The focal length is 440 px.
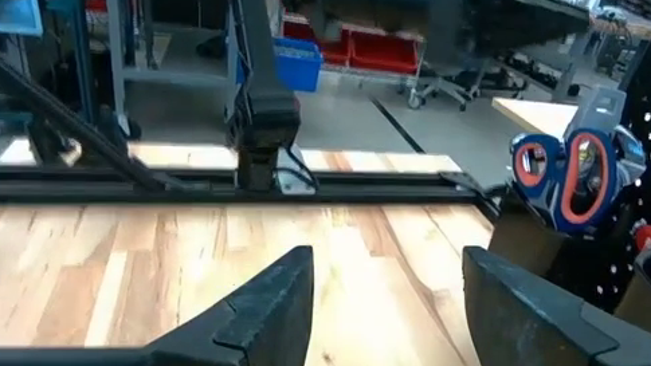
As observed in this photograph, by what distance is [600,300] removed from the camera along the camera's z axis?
0.38 metres

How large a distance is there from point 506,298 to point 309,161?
685mm

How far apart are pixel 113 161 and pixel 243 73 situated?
200mm

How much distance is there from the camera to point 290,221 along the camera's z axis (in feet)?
2.00

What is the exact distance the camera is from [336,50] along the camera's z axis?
3.49m

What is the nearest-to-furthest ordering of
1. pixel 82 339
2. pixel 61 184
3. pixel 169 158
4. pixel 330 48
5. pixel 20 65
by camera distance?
pixel 82 339 → pixel 61 184 → pixel 169 158 → pixel 20 65 → pixel 330 48

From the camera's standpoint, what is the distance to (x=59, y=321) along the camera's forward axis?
1.356ft

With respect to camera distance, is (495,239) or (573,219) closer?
(573,219)

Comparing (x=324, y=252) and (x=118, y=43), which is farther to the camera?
(x=118, y=43)

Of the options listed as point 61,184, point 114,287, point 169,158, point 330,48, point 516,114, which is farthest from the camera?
point 330,48

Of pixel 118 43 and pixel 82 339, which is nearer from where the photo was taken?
pixel 82 339

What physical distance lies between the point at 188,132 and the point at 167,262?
2.06 meters

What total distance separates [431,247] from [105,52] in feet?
8.11

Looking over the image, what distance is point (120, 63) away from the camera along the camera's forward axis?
2.30m

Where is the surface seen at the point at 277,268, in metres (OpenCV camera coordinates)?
(-0.010, 0.017, 0.088)

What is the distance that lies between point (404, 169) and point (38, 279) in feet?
1.85

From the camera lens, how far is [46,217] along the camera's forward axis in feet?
1.77

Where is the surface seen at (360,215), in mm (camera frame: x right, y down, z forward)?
(53, 48, 647)

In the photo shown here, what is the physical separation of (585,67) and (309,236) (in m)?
3.61

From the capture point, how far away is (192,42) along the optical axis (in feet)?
9.81

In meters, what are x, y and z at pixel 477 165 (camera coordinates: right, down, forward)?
(1.024, -0.117, 2.881)

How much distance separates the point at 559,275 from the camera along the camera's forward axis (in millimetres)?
360

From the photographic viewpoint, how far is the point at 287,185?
64.8 cm
